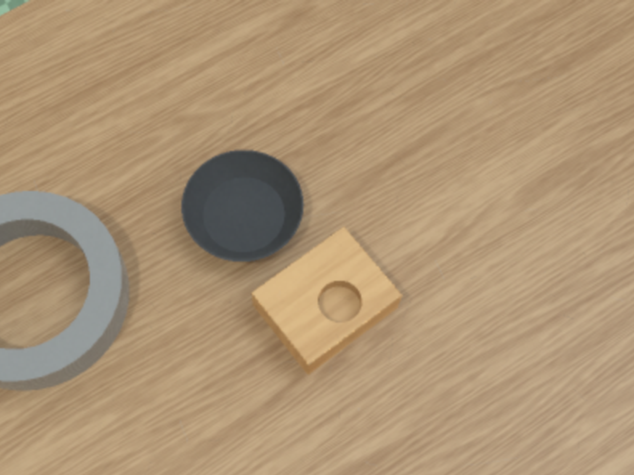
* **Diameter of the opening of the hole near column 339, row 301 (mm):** 24 mm
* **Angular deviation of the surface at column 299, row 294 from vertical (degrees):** 90 degrees
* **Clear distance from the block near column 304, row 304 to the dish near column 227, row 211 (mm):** 13 mm
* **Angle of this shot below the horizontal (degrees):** 68 degrees
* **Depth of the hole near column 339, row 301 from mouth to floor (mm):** 10 mm
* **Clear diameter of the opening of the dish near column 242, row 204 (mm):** 68 mm
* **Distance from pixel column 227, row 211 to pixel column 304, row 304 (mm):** 82 mm
